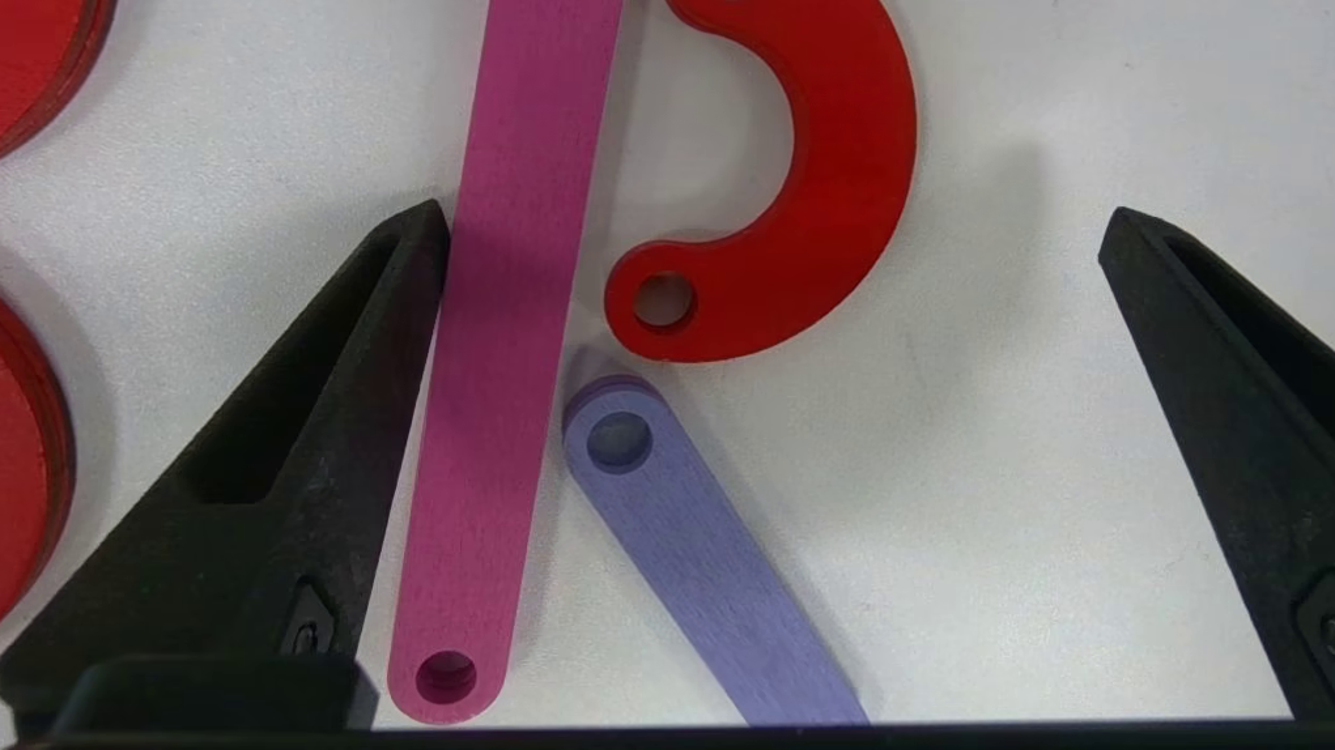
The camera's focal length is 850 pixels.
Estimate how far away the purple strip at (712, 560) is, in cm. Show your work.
True span ~ 1.9 cm
Edges: (656, 597), (752, 534)
Span in pixels = sqrt((752 - 656)**2 + (597 - 534)**2) = 115 px
Distance = focal length * true span / span in pixels = 850 * 1.9 / 115 = 14.0 cm
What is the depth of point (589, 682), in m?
0.144
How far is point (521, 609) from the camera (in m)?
0.140
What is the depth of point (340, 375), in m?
0.086
